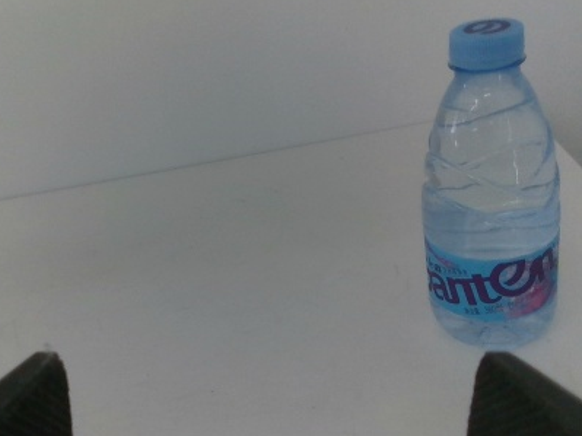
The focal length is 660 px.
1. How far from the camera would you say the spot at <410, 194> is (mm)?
522 mm.
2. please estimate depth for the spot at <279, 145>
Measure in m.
0.630 m.
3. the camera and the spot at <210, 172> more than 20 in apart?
Yes.
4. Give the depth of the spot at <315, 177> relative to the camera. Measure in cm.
57.2 cm.
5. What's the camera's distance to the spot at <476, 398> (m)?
0.118 m.
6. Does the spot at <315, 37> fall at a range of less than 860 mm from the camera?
Yes.
